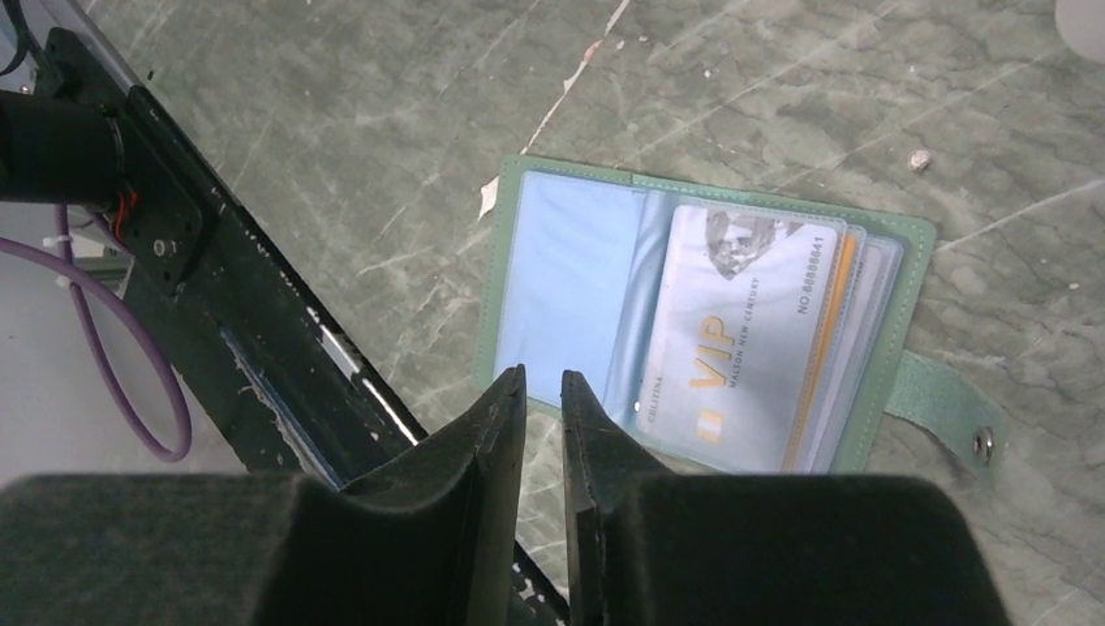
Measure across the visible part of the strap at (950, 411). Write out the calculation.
True size ≈ 2.0 cm
Opposite edges: (934, 435), (970, 383)
Size in pixels = √((970 − 934)² + (435 − 383)²) = 63 px
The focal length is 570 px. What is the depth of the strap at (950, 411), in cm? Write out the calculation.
Distance = focal length × true size ÷ size in pixels = 570 × 2.0 ÷ 63 = 18.1 cm
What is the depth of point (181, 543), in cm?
3.1
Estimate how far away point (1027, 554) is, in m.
0.175
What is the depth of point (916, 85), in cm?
17.4
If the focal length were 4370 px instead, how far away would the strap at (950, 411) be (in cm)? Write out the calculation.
Distance = focal length × true size ÷ size in pixels = 4370 × 2.0 ÷ 63 = 138.7 cm
